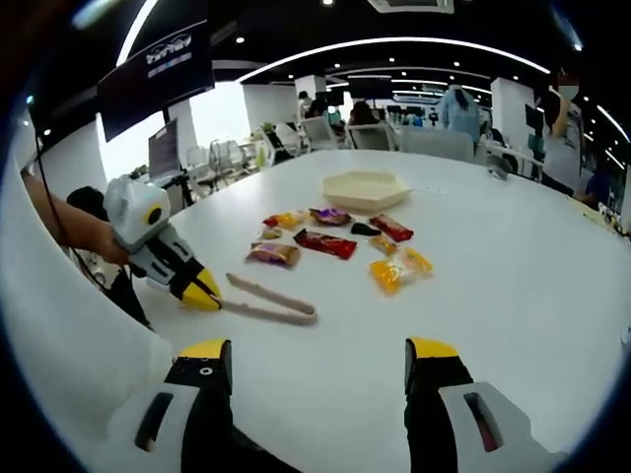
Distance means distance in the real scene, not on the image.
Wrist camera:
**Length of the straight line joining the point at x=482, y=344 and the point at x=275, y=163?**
approx. 262.2 centimeters

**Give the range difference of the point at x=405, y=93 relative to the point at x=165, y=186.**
approx. 443.9 centimeters

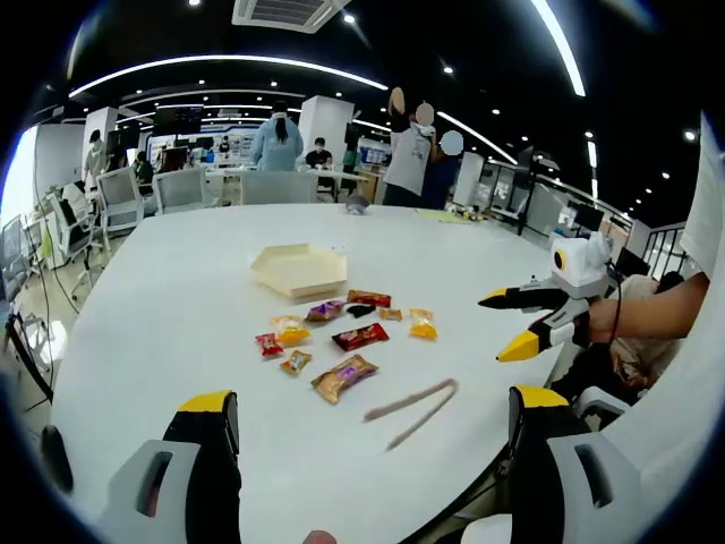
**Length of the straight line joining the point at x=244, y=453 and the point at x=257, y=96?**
approx. 704.5 centimeters

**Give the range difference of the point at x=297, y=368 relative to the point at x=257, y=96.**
approx. -409.5 centimeters

